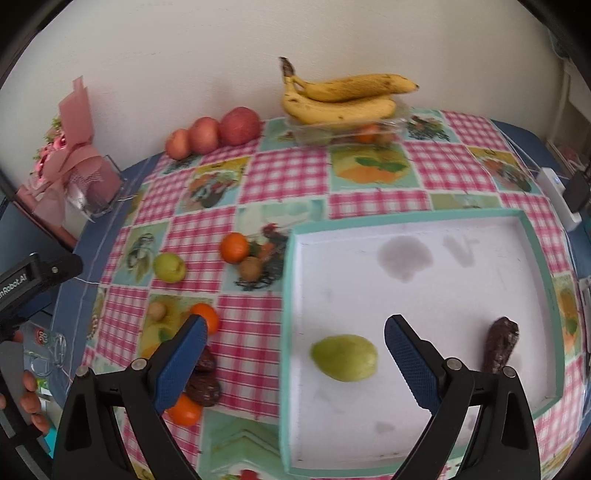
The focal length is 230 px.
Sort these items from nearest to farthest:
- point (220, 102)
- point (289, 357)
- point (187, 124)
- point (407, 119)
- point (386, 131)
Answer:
point (289, 357) → point (407, 119) → point (386, 131) → point (220, 102) → point (187, 124)

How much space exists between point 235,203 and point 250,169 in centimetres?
7.0

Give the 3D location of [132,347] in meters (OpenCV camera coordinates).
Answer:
(-0.224, 0.129, 0.234)

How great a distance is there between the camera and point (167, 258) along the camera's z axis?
0.811 ft

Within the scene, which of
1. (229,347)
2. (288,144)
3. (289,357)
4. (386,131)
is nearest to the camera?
(289,357)

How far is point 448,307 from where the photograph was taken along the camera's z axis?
175 mm

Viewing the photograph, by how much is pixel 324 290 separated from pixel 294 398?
10.6 cm

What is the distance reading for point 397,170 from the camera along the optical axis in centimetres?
26.5

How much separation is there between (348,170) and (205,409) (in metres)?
0.334

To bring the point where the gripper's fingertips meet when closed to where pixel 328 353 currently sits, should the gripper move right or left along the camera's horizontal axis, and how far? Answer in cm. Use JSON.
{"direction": "right", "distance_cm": 2.5}

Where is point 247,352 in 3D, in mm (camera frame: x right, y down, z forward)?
(-46, 97, 206)

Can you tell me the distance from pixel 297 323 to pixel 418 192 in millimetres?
206

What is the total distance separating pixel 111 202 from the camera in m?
0.435

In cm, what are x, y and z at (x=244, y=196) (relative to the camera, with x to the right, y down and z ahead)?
(-7.0, -8.0, 30.6)

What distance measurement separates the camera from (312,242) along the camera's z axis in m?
0.244

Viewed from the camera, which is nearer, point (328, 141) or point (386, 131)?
point (386, 131)

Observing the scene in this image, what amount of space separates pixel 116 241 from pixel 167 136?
30.0 centimetres

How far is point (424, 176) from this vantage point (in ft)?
0.817

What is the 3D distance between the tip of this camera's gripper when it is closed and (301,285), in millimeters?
95

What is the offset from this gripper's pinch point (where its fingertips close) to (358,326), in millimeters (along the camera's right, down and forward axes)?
(57, 30, 62)

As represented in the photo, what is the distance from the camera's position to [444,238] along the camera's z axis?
209 mm

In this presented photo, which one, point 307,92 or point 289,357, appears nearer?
point 289,357

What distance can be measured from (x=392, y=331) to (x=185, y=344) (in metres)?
0.095

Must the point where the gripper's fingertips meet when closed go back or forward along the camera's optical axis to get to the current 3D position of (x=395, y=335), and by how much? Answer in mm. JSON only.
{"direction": "back", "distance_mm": 34}

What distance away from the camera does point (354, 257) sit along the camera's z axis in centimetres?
22.6

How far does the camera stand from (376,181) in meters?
0.262

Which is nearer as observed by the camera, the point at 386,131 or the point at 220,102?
the point at 386,131
